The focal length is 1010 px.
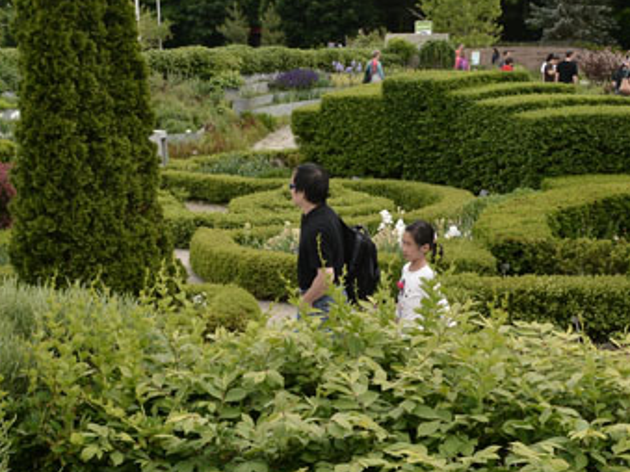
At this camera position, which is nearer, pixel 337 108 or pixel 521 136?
pixel 521 136

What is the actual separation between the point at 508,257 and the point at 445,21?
123 feet

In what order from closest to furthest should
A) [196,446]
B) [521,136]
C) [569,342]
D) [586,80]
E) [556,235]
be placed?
[196,446]
[569,342]
[556,235]
[521,136]
[586,80]

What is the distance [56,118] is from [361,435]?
4.66 metres

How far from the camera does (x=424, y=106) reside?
1785cm

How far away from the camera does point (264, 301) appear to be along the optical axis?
11004 mm

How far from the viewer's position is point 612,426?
290 cm

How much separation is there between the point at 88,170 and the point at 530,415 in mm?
4605

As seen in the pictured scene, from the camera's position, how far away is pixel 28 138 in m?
6.91

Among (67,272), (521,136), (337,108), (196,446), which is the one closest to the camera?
(196,446)

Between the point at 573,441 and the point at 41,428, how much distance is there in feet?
5.17

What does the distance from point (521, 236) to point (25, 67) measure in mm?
5316

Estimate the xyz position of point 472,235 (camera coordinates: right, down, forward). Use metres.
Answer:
(1.78, -0.01, 11.34)

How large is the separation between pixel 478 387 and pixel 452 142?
14650mm

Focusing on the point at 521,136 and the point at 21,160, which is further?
the point at 521,136

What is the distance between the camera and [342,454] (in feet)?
9.17

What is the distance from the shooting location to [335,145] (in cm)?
1941

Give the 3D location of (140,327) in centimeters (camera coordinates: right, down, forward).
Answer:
(-60, 32, 348)

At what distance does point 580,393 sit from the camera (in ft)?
9.96

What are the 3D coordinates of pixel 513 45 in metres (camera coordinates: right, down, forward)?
(10.38, -9.90, 52.79)

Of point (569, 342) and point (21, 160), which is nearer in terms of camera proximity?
point (569, 342)

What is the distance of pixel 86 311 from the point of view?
3640 millimetres
